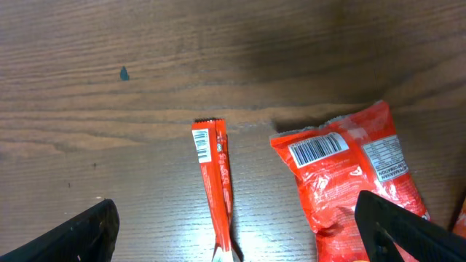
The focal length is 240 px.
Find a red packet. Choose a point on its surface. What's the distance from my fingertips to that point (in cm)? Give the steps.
Where the fingertips would meet: pixel (230, 216), depth ≈ 9.5 cm
Red packet: pixel (342, 156), depth ≈ 18.9 cm
Forward = object depth − fingertip depth = 18.9 − 9.5 = 9.4 cm
Right of the fingertips ≈ 9.0 cm
Down from the fingertips ≈ -1.4 cm
Distance = √(forward² + right² + down²) = √(9.4² + 9.0² + (-1.4)²) = 13.1 cm
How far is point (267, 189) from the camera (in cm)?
23.1
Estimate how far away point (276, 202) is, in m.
0.230
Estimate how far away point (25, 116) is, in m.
0.271
